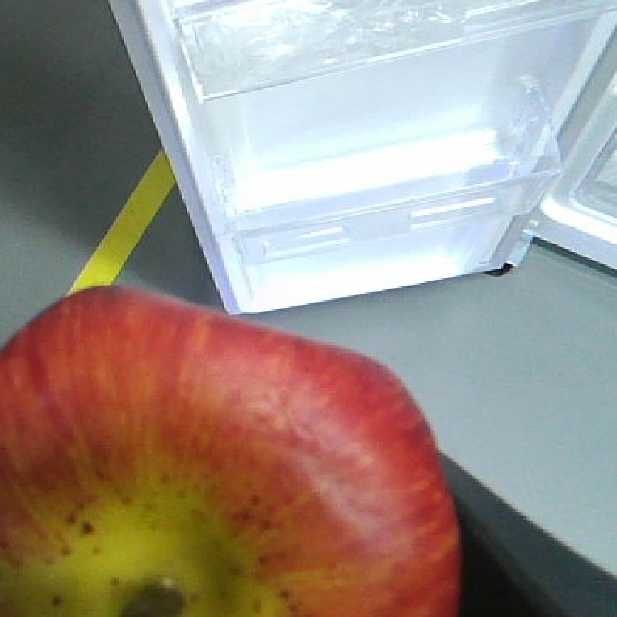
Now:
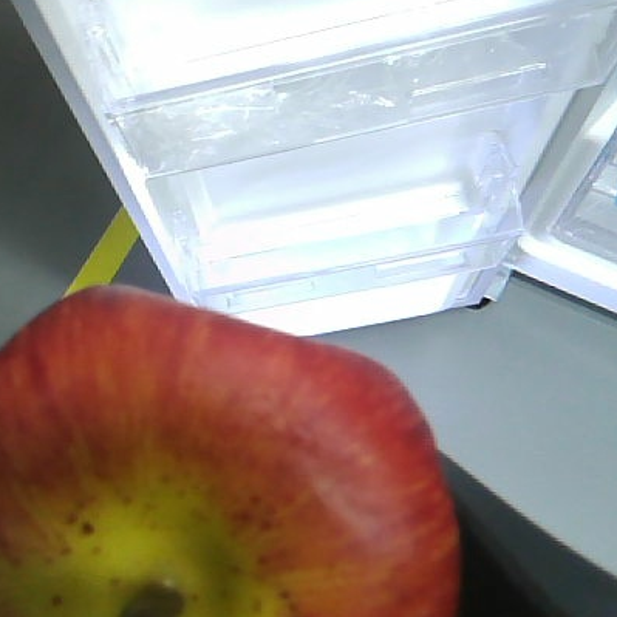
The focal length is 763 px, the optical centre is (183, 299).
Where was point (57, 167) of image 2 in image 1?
[81, 137]
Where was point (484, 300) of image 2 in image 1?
[506, 266]
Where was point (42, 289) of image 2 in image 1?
[64, 261]
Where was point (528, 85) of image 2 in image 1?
[577, 5]
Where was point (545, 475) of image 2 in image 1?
[565, 437]
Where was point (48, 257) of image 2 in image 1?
[72, 225]
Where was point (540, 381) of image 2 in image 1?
[560, 346]
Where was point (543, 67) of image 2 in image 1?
out of view
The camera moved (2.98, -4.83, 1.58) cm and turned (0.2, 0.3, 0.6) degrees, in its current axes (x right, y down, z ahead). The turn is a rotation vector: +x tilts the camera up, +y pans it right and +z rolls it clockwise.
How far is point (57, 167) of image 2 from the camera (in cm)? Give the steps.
Same point in image 1: (81, 137)
Lens distortion: small
With the camera's turn undone = (81, 137) rotated by (-0.2, -0.3, -0.6) degrees = (75, 141)
Shift in y = 141 - 167 = -26 px
Pixels from centre = 141 - 299 = -158 px
Depth = (focal length * move down - pixels from centre * move ahead) / shift = (763 * (-4.83) - (-158) * 1.58) / (-26) = (-3685.29 - (-249.64)) / (-26) = -3435.65 / (-26) = 132.1 cm
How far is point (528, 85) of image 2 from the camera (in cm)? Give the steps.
Same point in image 1: (577, 5)
Lens distortion: small
With the camera's turn undone = (577, 5) rotated by (-0.2, -0.3, -0.6) degrees = (568, 5)
Shift in y = 5 - 85 = -80 px
Pixels from centre = 5 - 299 = -294 px
Depth = (focal length * move down - pixels from centre * move ahead) / shift = (763 * (-4.83) - (-294) * 1.58) / (-80) = (-3685.29 - (-464.52)) / (-80) = -3220.77 / (-80) = 40.3 cm
